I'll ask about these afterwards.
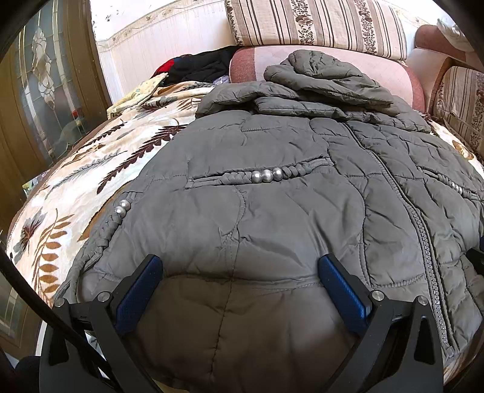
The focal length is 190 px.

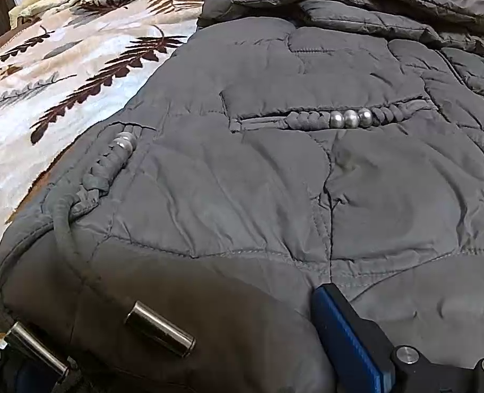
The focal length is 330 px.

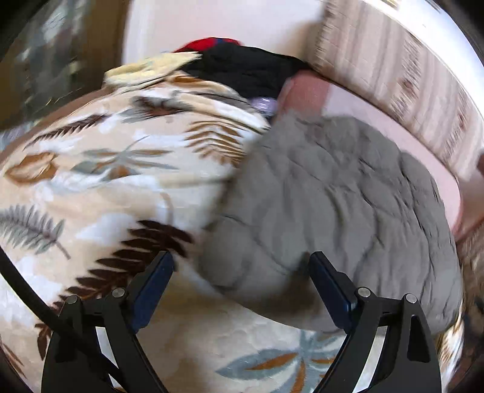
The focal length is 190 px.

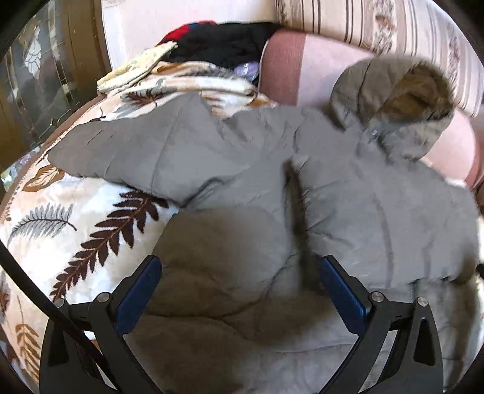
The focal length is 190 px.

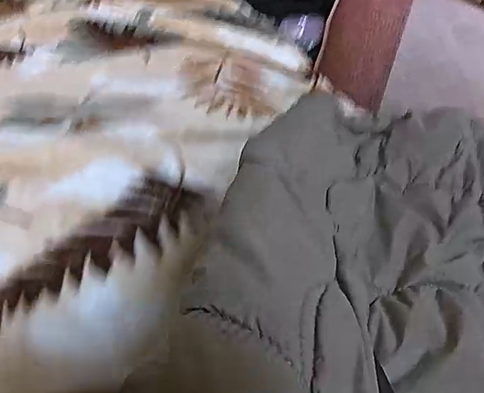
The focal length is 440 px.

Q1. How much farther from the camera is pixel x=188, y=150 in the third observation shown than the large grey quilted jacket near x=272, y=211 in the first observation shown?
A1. 0.18 metres

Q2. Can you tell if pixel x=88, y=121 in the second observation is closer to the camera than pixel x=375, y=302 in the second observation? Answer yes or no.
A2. no

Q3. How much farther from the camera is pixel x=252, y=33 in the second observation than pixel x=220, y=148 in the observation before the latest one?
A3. 0.10 metres

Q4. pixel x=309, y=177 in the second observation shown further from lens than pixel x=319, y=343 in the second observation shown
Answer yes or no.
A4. yes

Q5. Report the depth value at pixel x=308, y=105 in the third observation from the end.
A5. around 0.40 metres

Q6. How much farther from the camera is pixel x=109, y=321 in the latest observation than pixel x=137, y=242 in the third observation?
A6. 0.08 metres

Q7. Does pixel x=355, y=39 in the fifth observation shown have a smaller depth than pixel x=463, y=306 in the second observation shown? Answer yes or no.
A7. no

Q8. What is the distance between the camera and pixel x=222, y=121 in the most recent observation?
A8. around 0.45 metres

